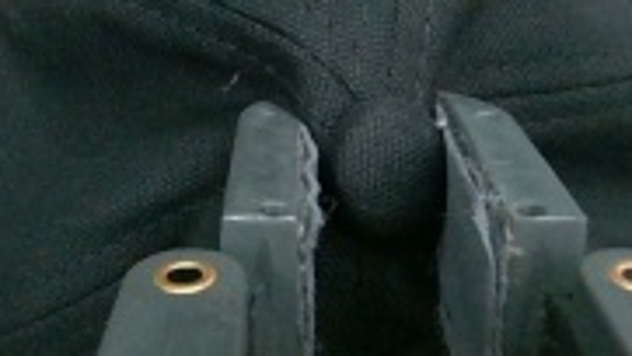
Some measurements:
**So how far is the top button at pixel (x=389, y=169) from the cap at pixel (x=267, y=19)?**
2.8 cm.

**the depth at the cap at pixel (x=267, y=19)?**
10.6 cm.

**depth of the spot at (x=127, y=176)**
11.9 cm.

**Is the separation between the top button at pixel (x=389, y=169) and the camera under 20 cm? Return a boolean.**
True

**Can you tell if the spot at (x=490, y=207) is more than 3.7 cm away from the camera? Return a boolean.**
True

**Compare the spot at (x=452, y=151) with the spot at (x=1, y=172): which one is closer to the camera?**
The spot at (x=452, y=151).

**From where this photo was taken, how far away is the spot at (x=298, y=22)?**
10.5 cm.

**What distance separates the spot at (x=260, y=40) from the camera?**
10.5 cm.

